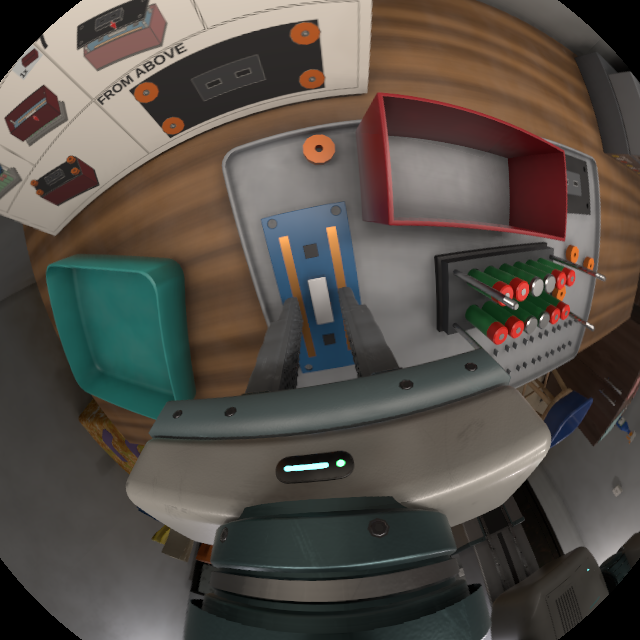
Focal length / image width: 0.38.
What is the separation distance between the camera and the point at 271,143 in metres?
0.162

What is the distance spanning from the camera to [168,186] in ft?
0.579

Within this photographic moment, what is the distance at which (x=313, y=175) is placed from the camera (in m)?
0.179

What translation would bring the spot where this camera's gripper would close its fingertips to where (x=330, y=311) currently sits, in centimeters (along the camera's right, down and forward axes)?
(1.0, 0.5, 1.1)

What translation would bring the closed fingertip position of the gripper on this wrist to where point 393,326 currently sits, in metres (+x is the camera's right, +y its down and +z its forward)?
(0.077, 0.020, 0.034)

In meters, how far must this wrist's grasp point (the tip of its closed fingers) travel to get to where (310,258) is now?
0.042

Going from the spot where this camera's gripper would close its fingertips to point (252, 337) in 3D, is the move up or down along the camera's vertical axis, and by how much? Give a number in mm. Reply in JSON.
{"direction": "down", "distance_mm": 31}

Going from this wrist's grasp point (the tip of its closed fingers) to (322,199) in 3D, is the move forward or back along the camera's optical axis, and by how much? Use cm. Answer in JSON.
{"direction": "back", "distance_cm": 1.9}

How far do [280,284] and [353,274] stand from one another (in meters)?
0.067

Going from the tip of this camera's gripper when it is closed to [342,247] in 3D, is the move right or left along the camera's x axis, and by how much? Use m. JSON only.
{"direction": "right", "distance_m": 0.020}

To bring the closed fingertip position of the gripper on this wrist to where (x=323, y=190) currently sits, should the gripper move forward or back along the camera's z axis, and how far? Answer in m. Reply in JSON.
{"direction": "back", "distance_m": 0.023}

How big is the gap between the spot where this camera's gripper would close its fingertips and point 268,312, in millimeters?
52

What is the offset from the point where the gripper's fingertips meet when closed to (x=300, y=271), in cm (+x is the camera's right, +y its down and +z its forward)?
(-1.7, -3.1, 0.5)

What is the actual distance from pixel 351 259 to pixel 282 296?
72mm

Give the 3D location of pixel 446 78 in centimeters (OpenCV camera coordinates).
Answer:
(12.9, -24.6, 13.0)

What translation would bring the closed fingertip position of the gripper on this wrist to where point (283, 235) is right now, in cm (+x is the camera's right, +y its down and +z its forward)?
(-3.2, -6.1, -0.9)

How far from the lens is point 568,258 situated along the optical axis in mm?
196

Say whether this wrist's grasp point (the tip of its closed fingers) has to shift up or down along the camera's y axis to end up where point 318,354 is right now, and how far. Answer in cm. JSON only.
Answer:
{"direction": "down", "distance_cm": 4.9}

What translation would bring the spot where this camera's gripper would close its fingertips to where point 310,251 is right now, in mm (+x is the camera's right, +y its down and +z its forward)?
(-8, -47, -4)

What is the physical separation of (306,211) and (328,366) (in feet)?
0.522
